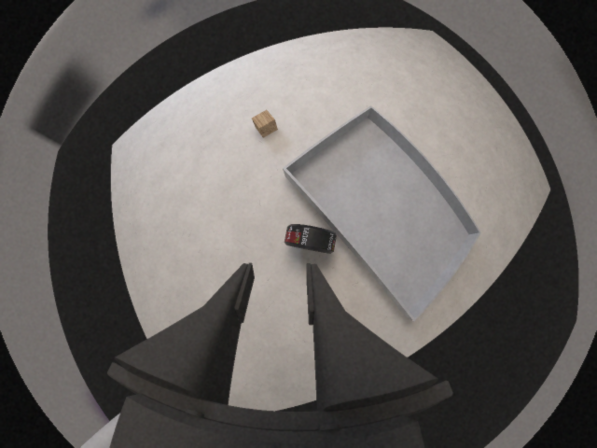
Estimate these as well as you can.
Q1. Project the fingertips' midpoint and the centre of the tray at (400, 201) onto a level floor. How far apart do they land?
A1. around 21.1 centimeters

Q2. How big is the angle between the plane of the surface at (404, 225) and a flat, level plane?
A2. around 0 deg

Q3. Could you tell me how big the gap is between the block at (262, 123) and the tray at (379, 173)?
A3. around 10.6 centimeters

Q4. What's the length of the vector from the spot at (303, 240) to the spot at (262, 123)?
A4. around 26.7 centimeters

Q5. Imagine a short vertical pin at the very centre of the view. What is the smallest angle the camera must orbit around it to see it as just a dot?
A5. around 10 deg

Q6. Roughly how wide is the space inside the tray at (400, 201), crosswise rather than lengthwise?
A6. around 24.3 centimeters

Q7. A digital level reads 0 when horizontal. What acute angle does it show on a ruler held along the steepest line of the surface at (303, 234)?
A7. around 15 deg

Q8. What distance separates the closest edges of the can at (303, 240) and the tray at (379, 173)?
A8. around 0.9 centimeters

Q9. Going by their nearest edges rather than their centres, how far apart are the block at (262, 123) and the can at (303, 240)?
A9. around 21.8 centimeters

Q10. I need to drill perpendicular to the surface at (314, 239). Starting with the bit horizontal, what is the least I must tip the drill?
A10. around 80 deg

